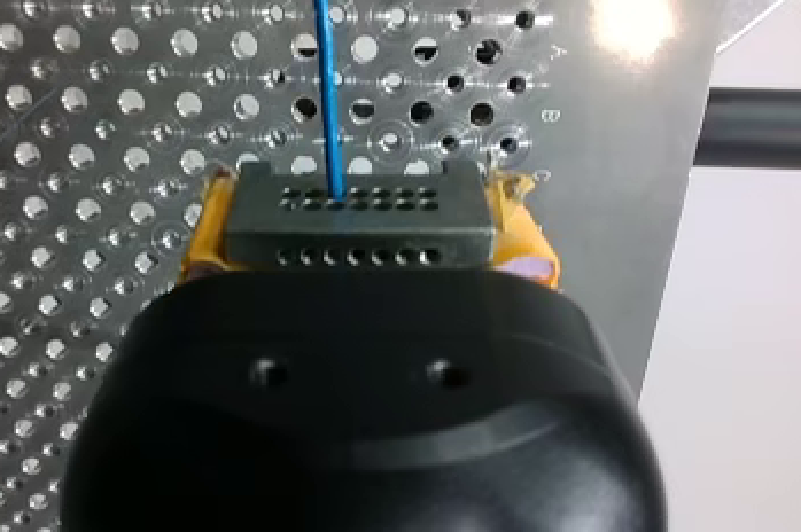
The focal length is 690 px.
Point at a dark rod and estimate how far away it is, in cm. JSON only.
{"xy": [760, 124], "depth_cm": 25.7}
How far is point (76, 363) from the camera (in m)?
0.283
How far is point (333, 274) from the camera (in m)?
0.083
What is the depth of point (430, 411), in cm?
6.5
